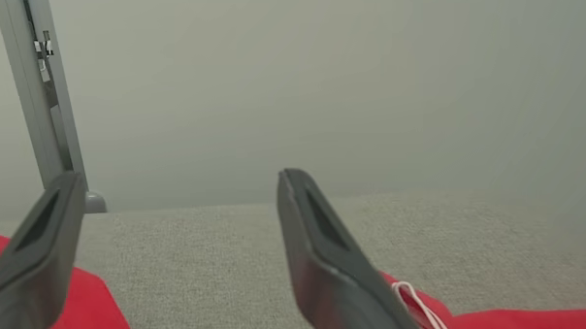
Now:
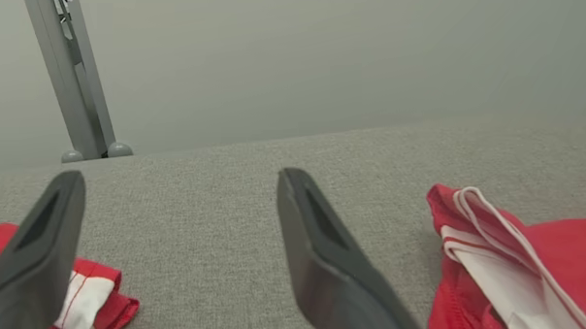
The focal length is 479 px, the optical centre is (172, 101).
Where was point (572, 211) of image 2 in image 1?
[506, 298]
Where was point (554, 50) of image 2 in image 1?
[510, 122]
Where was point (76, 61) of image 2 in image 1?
[52, 104]
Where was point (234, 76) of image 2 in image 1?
[207, 129]
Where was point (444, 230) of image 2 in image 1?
hidden
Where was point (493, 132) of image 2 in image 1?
[442, 210]
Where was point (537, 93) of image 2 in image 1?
[494, 161]
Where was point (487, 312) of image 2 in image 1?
out of view
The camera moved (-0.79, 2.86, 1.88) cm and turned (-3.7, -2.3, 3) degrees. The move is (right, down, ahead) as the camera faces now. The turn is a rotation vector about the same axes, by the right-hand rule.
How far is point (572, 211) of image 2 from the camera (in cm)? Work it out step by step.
In image 1: (506, 298)
Lens distortion: too large to triangulate
Depth ≈ 27.6 cm
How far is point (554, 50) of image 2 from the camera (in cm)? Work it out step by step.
In image 1: (510, 122)
Lens distortion: too large to triangulate
Depth ≈ 62.1 cm
